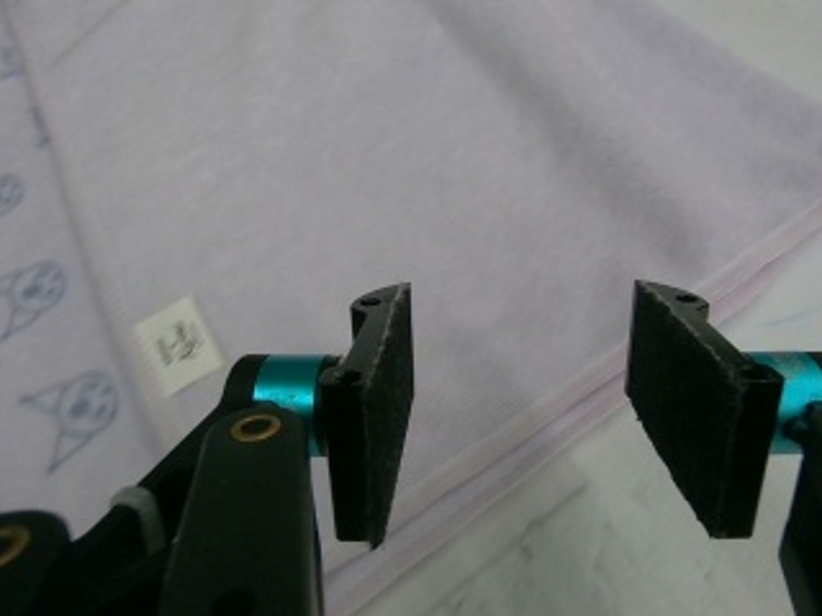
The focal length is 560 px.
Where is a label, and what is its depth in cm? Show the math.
Pixel: (181, 345)
Edges: (144, 365), (206, 330)
Apparent span = √((206 - 144)² + (365 - 330)²) = 71 px
Real span ≈ 2.1 cm
Depth = focal length × real span / apparent span = 560 × 2.1 / 71 = 16.6 cm
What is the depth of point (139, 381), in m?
0.168
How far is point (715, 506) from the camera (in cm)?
7.6
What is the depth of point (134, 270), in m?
0.188
